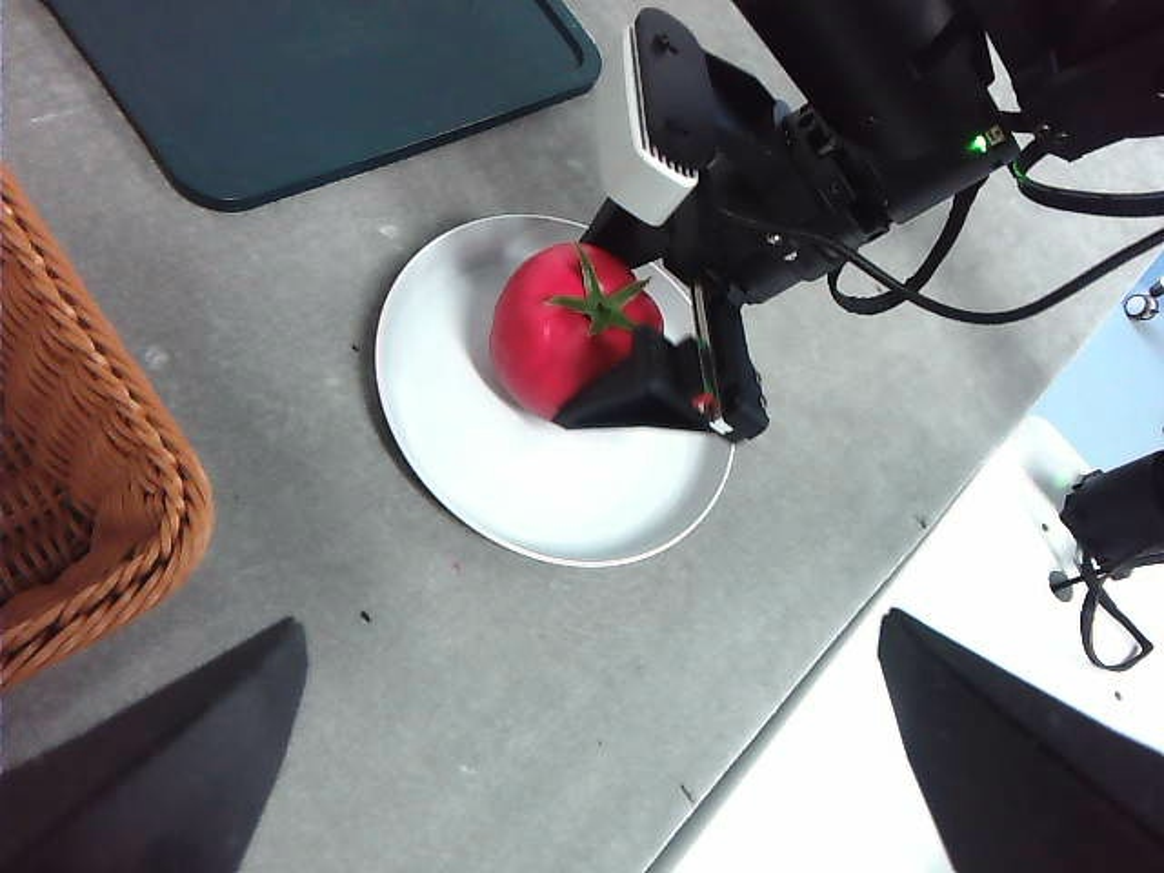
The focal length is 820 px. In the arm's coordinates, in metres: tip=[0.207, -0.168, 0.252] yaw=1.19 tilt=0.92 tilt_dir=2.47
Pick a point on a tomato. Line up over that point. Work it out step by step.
Tomato: pixel (571, 304)
Going straight down, the gripper lands at: (381, 798)
Error right in the picture ≈ 0.042 m
Error up in the picture ≈ 0.180 m
Picture right, in the arm's axes = (cos(yaw), sin(yaw)) = (cos(1.19), sin(1.19)) = (0.372, 0.928)
Picture up, in the arm's axes = (-sin(yaw), cos(yaw)) = (-0.928, 0.372)
Move = error right × picture right + error up × picture up = 0.042 × (0.372, 0.928) + 0.180 × (-0.928, 0.372) = (-0.151, 0.106) m
New position = tip + move = (0.207, -0.168) + (-0.151, 0.106) = (0.056, -0.062) m
Length of the move = √((-0.151)² + 0.106²) = 0.184 m
Lined up before the move (within 0.02 m)? 0.184 ≥ 0.02, so no
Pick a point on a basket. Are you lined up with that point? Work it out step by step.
Basket: pixel (106, 508)
Going straight down, the gripper lands at: (381, 798)
Error right in the picture ≈ -0.110 m
Error up in the picture ≈ 0.085 m
Picture right, in the arm's axes = (cos(yaw), sin(yaw)) = (cos(1.19), sin(1.19)) = (0.372, 0.928)
Picture up, in the arm's axes = (-sin(yaw), cos(yaw)) = (-0.928, 0.372)
Move = error right × picture right + error up × picture up = -0.110 × (0.372, 0.928) + 0.085 × (-0.928, 0.372) = (-0.120, -0.070) m
New position = tip + move = (0.207, -0.168) + (-0.120, -0.070) = (0.087, -0.238) m
Length of the move = √((-0.120)² + (-0.070)²) = 0.139 m
Lined up (within 0.02 m)? 0.139 ≥ 0.02, so no
